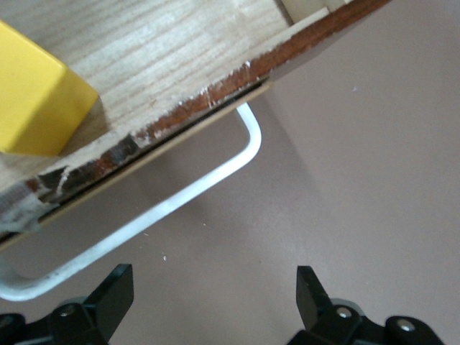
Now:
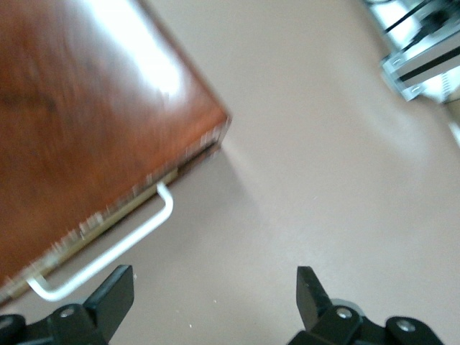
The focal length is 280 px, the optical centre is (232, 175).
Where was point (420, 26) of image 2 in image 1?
out of view
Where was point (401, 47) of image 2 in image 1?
out of view
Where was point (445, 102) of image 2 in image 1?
out of view
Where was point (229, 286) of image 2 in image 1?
[226, 204]
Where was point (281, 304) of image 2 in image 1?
[298, 236]
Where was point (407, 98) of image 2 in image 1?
out of view
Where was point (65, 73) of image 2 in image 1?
out of view
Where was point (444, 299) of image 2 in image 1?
out of view
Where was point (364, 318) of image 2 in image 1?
on the gripper
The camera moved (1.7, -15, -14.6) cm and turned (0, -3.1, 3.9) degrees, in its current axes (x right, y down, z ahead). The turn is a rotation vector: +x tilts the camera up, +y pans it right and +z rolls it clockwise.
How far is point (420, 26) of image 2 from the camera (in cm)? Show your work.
Match in image 1: out of view, so can't triangulate
Estimated depth: about 47.5 cm
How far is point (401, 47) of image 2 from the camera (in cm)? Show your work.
Match in image 1: out of view, so can't triangulate
Estimated depth: about 47.8 cm
